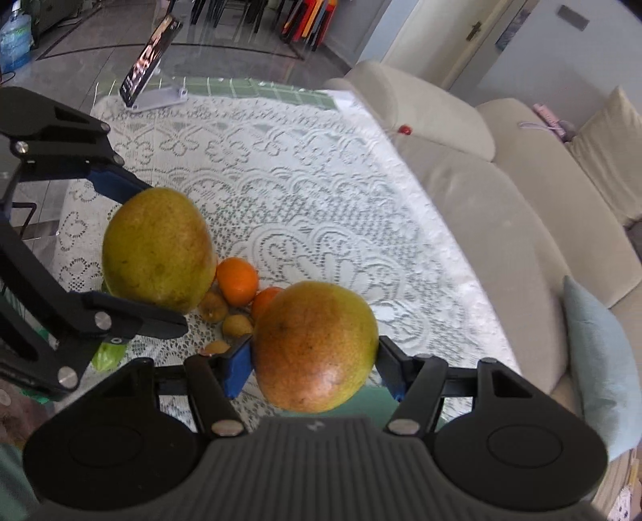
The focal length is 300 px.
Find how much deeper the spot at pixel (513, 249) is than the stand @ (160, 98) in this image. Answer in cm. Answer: 17.4
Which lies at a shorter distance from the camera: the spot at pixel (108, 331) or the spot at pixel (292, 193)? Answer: spot at pixel (108, 331)
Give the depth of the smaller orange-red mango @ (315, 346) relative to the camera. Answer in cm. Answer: 11.1
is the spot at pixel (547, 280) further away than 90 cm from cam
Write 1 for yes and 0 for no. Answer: 0
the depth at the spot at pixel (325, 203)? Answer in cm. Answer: 41.2
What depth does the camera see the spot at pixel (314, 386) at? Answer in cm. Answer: 11.1
